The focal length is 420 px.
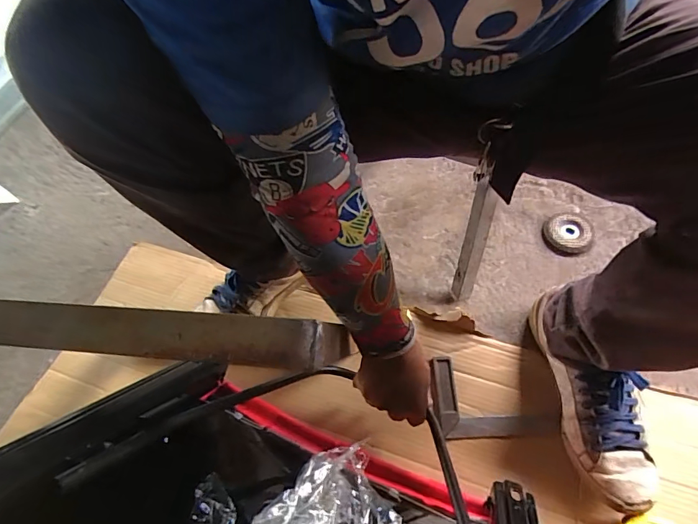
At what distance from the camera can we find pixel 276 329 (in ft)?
1.020

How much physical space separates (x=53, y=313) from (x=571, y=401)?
0.579m

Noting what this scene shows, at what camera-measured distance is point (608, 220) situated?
74.7cm

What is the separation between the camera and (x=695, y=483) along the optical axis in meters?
0.535

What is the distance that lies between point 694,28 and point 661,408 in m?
0.506

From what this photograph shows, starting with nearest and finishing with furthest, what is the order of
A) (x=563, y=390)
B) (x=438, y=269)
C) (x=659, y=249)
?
(x=659, y=249), (x=563, y=390), (x=438, y=269)

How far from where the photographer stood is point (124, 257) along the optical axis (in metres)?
0.785

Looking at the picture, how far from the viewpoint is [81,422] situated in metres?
0.339

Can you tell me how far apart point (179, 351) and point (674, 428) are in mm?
642

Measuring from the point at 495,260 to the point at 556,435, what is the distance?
28.4 centimetres

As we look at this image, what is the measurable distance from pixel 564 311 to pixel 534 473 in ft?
0.721

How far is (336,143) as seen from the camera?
29.8 cm

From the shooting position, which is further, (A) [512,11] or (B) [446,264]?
(B) [446,264]

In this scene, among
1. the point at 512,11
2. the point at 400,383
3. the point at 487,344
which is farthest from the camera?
the point at 487,344

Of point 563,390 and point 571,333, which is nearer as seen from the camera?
point 571,333

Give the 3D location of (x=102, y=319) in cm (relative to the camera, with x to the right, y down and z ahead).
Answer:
(-19.2, 4.5, 33.1)

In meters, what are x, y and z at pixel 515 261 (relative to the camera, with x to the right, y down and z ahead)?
(0.283, -0.001, 0.719)

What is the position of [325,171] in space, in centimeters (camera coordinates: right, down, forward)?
(-1.7, -6.4, 30.0)

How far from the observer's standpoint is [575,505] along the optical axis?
53.8 centimetres

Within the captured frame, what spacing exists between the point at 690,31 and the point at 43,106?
0.438m

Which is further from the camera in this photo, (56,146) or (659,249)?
(56,146)

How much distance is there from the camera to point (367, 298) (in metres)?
0.393

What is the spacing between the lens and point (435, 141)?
0.448m
